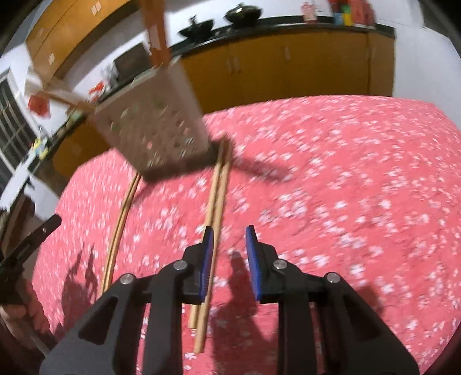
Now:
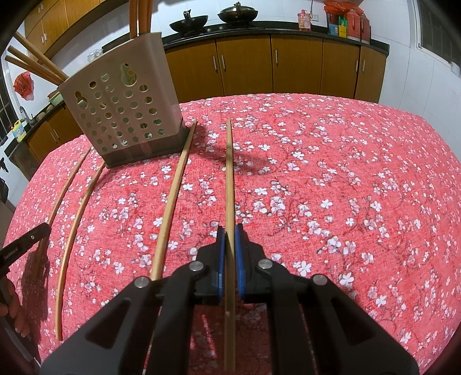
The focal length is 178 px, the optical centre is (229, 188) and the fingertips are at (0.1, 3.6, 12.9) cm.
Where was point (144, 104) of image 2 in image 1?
[175, 127]
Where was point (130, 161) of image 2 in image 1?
[166, 176]
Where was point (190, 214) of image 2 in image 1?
[226, 220]
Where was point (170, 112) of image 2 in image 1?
[199, 130]
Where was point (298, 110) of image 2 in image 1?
[314, 115]
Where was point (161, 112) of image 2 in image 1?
[192, 132]
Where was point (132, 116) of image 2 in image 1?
[165, 138]
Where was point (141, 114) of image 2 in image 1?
[173, 135]
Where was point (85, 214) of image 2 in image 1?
[129, 225]
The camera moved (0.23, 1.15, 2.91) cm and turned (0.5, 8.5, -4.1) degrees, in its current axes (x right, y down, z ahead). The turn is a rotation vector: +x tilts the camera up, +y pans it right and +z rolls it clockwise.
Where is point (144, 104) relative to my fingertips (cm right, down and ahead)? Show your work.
Match in image 1: (175, 127)
Lens distortion: too large to triangulate
Estimated depth ≈ 15.3 cm
Right of the camera ≈ -8.8 cm
Down from the camera ≈ -8.7 cm
Offset = (right, down, depth) - fingertips = (-8.8, -8.7, 15.3) - (0.1, 3.6, 12.9) = (-8.9, -12.3, 2.4) cm
Between the fingers? no
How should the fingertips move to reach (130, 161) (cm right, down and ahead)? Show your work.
Match in image 1: (166, 176)
Lens distortion: too large to triangulate
Estimated depth ≈ 20.8 cm
Right of the camera ≈ -13.3 cm
Down from the camera ≈ -3.5 cm
Offset = (right, down, depth) - fingertips = (-13.3, -3.5, 20.8) - (0.1, 3.6, 12.9) = (-13.4, -7.1, 7.9) cm
Between the fingers? no
